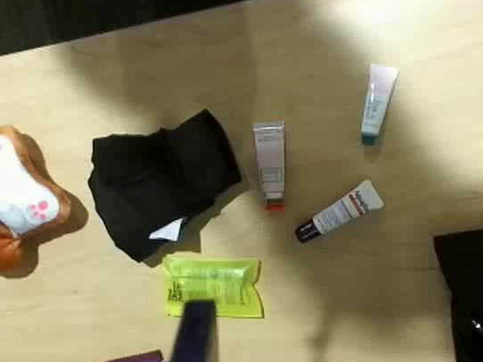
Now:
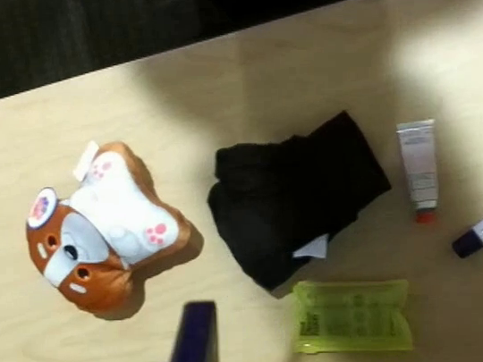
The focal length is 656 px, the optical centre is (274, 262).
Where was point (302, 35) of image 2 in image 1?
[173, 38]
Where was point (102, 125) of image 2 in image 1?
[1, 106]
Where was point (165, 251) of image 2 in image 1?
[48, 224]
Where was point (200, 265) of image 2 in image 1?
[86, 234]
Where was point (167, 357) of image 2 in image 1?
[59, 312]
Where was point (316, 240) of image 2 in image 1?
[171, 224]
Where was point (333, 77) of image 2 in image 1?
[198, 77]
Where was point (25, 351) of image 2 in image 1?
out of view
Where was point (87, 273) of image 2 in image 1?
out of view
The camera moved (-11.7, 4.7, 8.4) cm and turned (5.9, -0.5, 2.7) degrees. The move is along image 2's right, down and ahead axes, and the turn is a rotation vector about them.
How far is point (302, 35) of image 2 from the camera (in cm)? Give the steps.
Match in image 1: (173, 38)
Lens distortion: small
Corrected for the turn = (173, 38) rotated by (-5.9, 0.5, -2.7) degrees = (173, 116)
Disparity in x = 173 - 302 = -129 px
Pixels from centre = 173 - 274 = -101 px
Depth = (focal length * move right - pixels from centre * move ahead) / disparity = (656 * (-11.7) - (-101) * 8.4) / (-129) = (-7675.2 - (-848.4)) / (-129) = -6826.8 / (-129) = 52.9 cm
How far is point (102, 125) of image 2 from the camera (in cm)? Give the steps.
Match in image 1: (1, 106)
Lens distortion: small
Corrected for the turn = (1, 106) rotated by (-5.9, 0.5, -2.7) degrees = (7, 189)
Disparity in x = 7 - 102 = -95 px
Pixels from centre = 7 - 274 = -267 px
Depth = (focal length * move right - pixels from centre * move ahead) / disparity = (656 * (-11.7) - (-267) * 8.4) / (-95) = (-7675.2 - (-2242.8)) / (-95) = -5432.4 / (-95) = 57.2 cm
